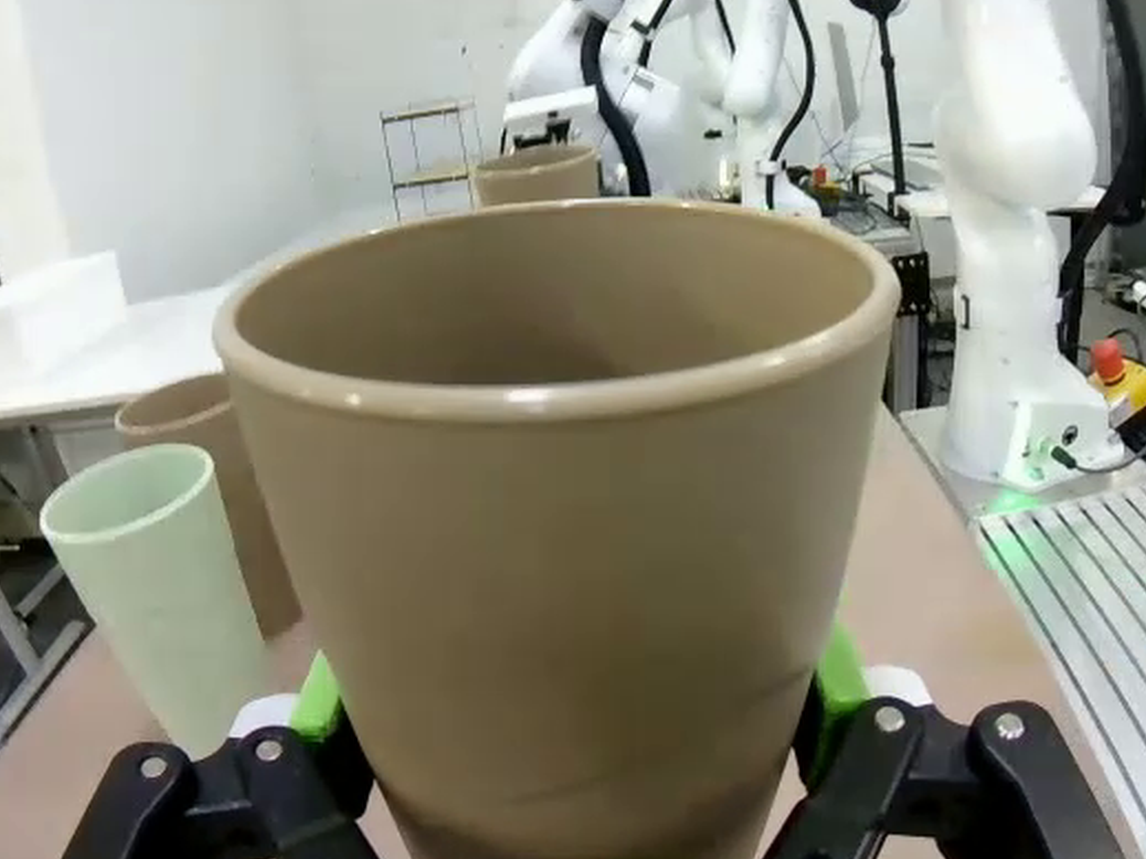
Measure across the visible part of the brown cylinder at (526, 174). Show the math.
True size ≈ 8.0 cm
Edge pixels: (475, 179), (598, 169)
Size in the image = sqrt((598 - 475)^2 + (179 - 169)^2) = 123 px
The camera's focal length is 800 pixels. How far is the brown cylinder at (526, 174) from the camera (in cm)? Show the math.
Depth = focal length * true size / size in the image = 800 * 8.0 / 123 = 52.0 cm
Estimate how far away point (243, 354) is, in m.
0.074
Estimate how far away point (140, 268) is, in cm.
203.6
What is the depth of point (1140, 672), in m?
0.441
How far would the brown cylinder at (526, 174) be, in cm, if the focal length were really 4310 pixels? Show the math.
Depth = focal length * true size / size in the image = 4310 * 8.0 / 123 = 280.3 cm
